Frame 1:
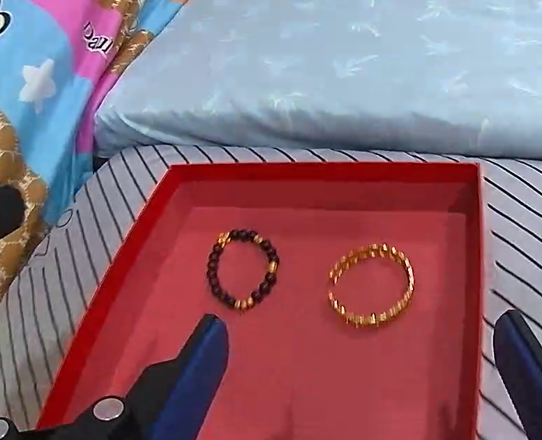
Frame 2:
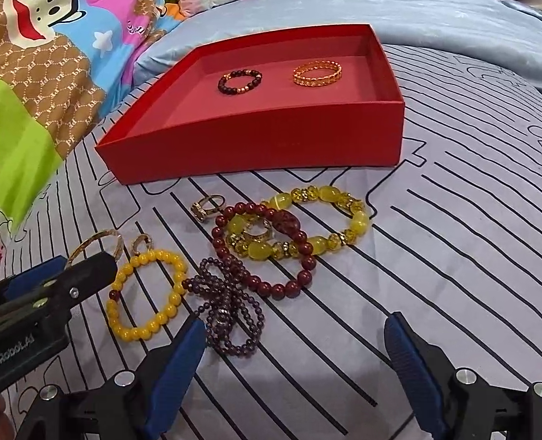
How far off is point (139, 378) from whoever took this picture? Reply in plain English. 7.2 cm, roughly.
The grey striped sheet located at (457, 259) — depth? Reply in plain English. Roughly 13.4 cm from the viewpoint.
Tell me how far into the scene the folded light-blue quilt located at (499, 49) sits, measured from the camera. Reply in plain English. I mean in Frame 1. 35.9 cm from the camera.
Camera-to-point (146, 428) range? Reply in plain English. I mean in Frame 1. Maybe 7.7 cm.
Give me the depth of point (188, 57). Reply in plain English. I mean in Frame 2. 33.9 cm from the camera.
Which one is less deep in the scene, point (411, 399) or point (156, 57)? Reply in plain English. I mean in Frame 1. The closer one is point (411, 399).
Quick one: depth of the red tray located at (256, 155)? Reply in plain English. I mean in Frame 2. It's 19.9 cm away.
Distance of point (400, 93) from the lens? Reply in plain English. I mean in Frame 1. Approximately 35.3 cm.
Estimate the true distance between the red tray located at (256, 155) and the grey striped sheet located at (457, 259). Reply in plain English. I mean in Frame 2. About 14.5 cm apart.
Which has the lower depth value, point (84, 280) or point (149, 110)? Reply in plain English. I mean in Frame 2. That's point (84, 280).
